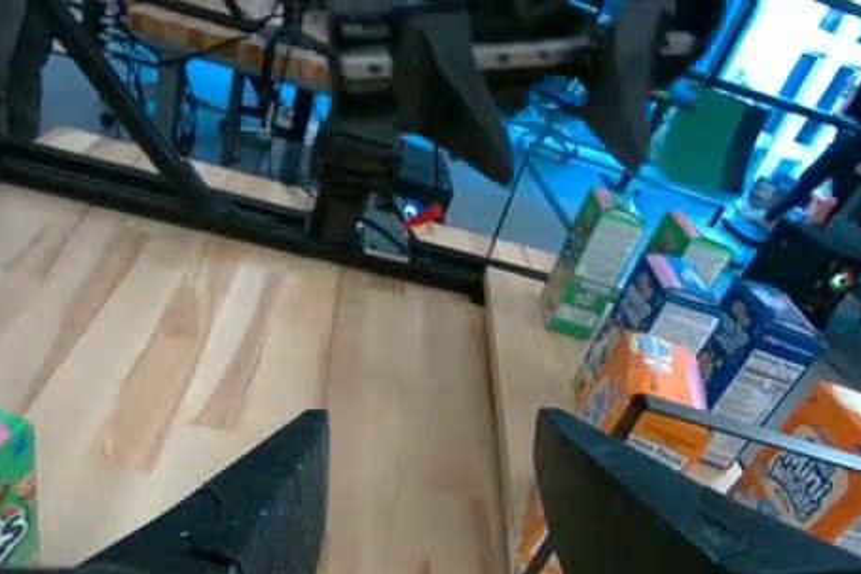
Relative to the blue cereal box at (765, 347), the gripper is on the left.
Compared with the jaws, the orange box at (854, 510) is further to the right in the image.
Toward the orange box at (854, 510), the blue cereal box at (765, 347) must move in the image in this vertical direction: down.
